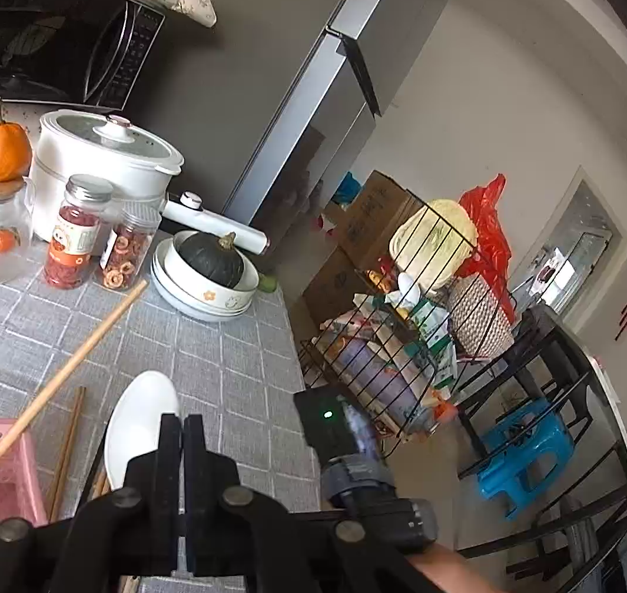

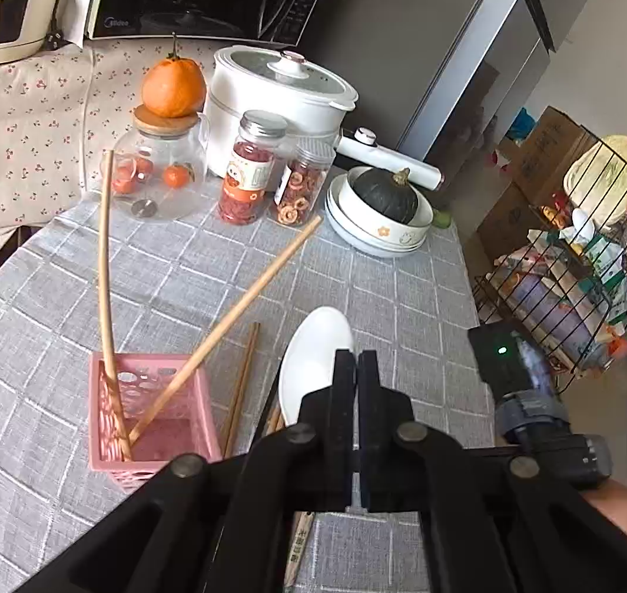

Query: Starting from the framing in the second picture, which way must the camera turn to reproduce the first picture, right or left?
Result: right
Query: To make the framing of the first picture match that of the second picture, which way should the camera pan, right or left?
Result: left
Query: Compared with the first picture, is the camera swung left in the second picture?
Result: yes
